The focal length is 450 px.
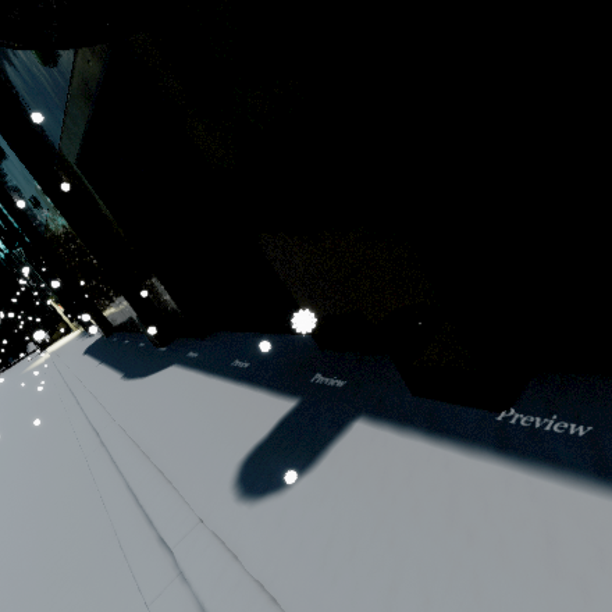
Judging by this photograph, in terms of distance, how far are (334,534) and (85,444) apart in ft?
24.1

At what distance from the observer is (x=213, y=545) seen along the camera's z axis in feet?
12.3

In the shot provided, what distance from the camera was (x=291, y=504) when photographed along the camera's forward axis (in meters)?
3.70

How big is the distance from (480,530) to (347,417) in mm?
1854

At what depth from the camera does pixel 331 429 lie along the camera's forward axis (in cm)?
430

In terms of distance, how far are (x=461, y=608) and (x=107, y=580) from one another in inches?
154

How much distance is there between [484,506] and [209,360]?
6.47 m

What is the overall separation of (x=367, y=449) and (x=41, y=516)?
6.12m

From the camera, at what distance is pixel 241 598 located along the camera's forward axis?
3092mm

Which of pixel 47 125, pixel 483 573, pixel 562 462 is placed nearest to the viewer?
pixel 483 573

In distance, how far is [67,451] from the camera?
9.41m

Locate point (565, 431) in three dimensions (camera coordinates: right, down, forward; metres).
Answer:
(1.66, 0.81, 2.82)

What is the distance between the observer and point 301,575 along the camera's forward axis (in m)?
3.02

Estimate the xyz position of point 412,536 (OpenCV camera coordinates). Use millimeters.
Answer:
(669, 1443, 2811)

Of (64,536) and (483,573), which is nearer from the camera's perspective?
(483,573)

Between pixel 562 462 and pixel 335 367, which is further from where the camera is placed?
pixel 335 367

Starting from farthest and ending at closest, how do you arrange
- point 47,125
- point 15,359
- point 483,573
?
1. point 15,359
2. point 47,125
3. point 483,573

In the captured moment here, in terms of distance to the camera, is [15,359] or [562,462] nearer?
[562,462]

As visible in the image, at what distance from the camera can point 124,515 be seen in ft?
18.1

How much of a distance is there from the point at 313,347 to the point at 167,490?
2.54m

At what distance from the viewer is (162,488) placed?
5.06 metres

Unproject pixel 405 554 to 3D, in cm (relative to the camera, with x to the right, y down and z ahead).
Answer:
(61, 151, 273)

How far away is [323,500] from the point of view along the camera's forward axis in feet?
11.6
